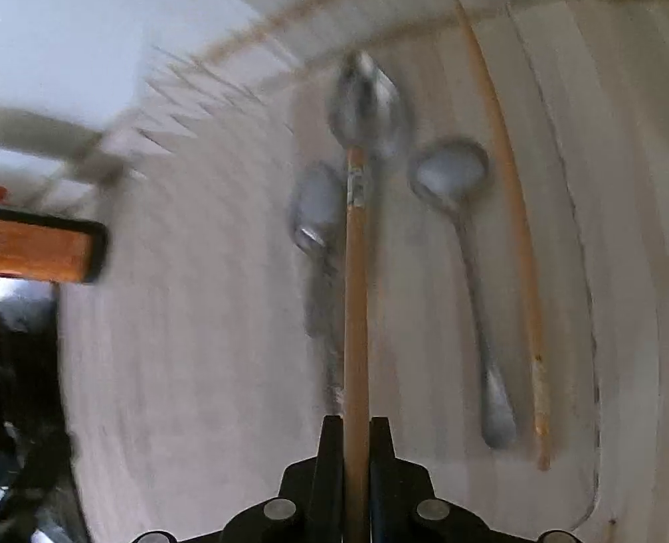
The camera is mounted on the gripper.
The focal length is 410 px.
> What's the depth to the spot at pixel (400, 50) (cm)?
21.2 centimeters
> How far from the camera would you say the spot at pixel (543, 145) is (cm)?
17.4 centimeters
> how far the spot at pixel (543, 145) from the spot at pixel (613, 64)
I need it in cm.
6.5 centimeters
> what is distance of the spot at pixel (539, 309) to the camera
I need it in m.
0.169 meters
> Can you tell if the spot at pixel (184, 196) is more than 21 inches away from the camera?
no
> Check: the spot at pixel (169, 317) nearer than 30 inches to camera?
yes
